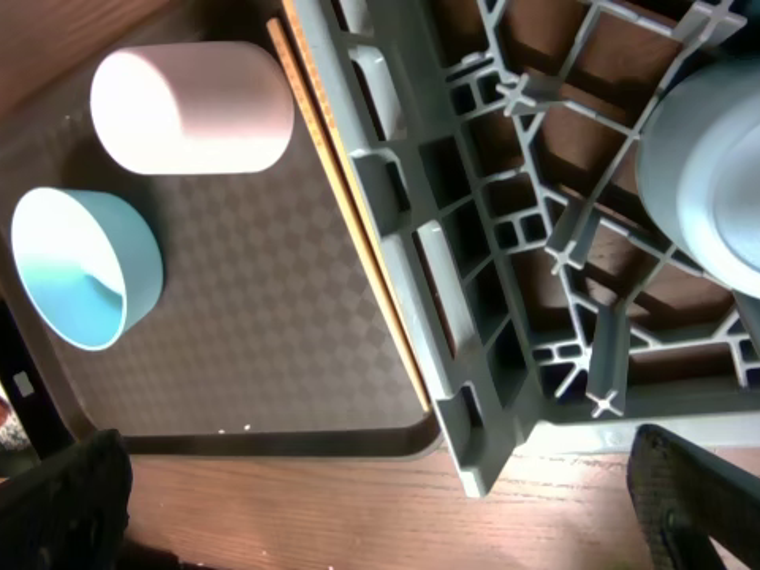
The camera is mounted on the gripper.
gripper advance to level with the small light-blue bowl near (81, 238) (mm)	304
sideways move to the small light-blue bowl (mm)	left 225
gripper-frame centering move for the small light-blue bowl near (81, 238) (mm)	left 225; down 63
